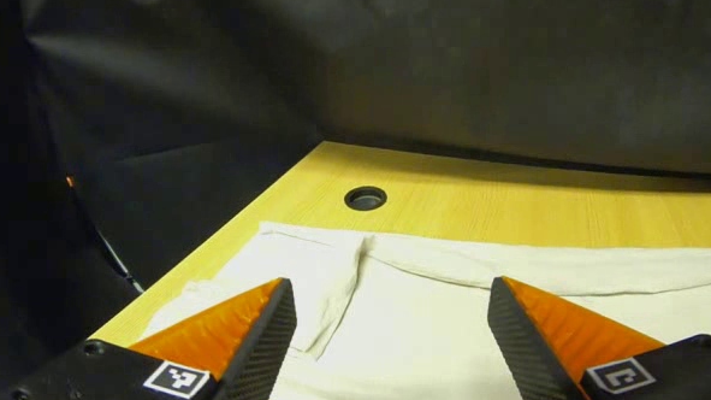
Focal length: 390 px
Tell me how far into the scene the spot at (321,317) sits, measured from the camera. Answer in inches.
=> 11.3 inches
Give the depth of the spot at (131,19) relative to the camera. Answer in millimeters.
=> 343 millimeters
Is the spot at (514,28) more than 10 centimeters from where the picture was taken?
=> yes
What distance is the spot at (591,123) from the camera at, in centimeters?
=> 32.0 centimeters
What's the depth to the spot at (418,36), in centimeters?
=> 31.0 centimeters
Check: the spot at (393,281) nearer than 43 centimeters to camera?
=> yes
